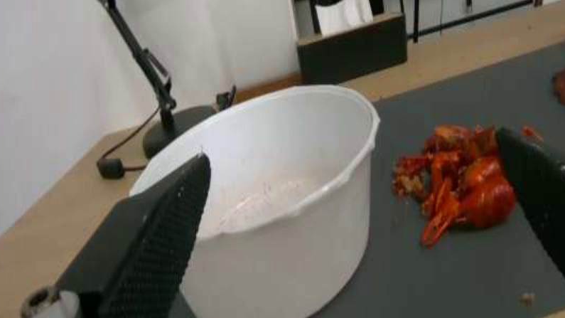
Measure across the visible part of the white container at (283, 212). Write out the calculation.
Physical size ≈ 21.7 cm
Endpoints: (230, 108), (329, 300)
Size in pixels = sqrt((329 - 230)^2 + (300 - 108)^2) = 216 px
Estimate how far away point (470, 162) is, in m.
0.364
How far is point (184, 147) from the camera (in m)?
0.379
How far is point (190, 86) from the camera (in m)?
0.801
